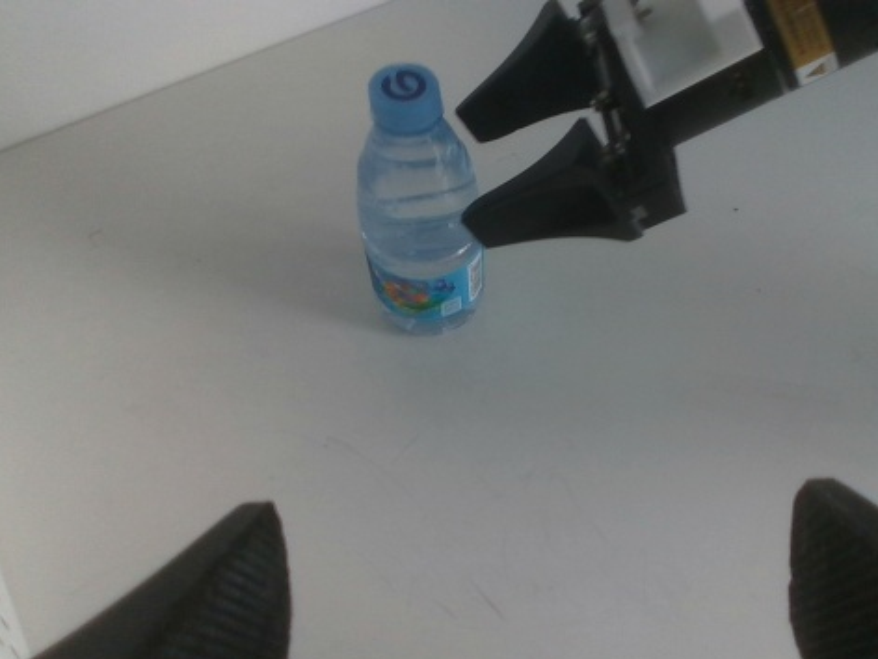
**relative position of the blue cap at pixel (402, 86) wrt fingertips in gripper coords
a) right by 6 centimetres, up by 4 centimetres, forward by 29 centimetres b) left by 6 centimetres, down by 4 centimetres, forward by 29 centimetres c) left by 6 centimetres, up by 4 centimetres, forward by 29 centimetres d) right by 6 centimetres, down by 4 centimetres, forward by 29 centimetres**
c

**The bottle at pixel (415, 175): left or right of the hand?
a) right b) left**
b

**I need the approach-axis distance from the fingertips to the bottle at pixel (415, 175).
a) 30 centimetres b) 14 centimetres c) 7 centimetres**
a

